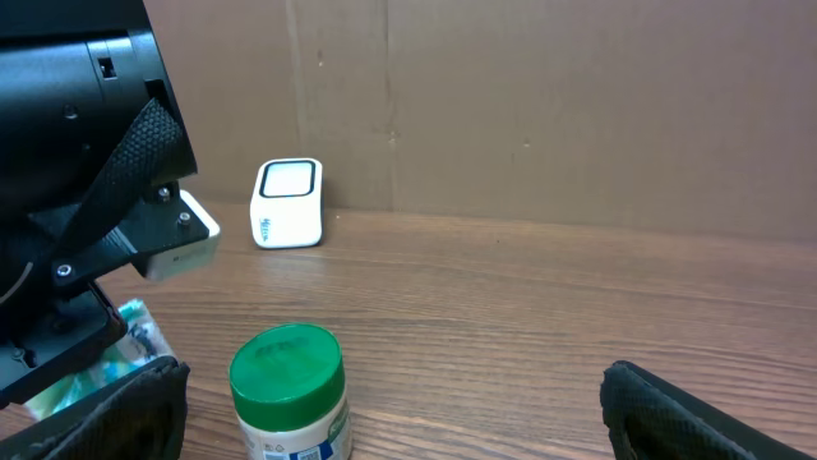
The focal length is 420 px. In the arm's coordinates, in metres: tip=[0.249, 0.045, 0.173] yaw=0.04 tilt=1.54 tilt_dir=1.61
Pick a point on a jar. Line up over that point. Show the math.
Jar: at (287, 377)
Where the gripper would land: below the image
Offset right in the image: about -0.069 m
Offset up in the image: about 0.103 m
Image right, in the arm's axes = (cos(yaw), sin(yaw)) = (cos(0.04), sin(0.04)) = (0.999, 0.040)
Image up, in the arm's axes = (-sin(yaw), cos(yaw)) = (-0.040, 0.999)
Move = offset right * image right + offset up * image up = -0.069 * (0.999, 0.040) + 0.103 * (-0.040, 0.999) = (-0.073, 0.100) m
Target = tip + move = (0.249, 0.045) + (-0.073, 0.100) = (0.176, 0.145) m
Distance to move = sqrt((-0.073)^2 + 0.100^2) = 0.124 m
Lined up to begin with (within 0.02 m)? 0.124 >= 0.02, so no
